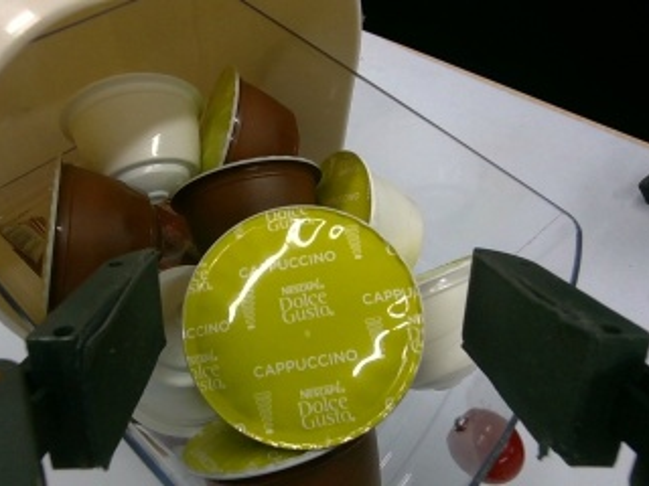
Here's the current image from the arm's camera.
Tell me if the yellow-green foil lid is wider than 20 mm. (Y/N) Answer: Y
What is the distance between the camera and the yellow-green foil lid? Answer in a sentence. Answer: The yellow-green foil lid sits about 85 mm away.
